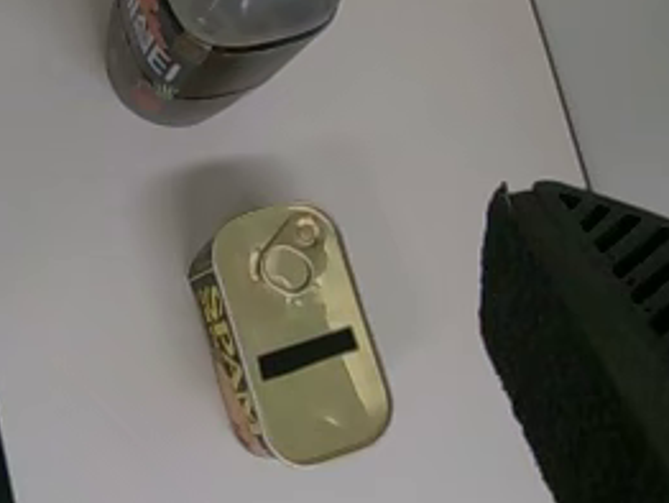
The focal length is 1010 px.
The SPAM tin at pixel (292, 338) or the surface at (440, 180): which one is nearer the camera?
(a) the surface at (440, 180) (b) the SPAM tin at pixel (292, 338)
b

